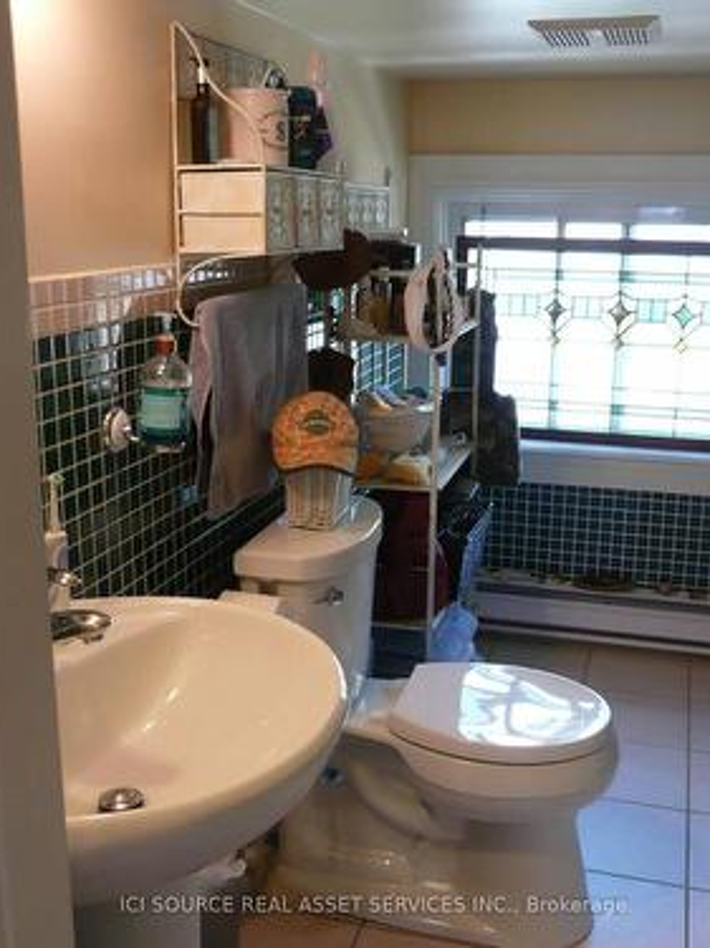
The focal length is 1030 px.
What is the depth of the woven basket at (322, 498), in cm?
218.0
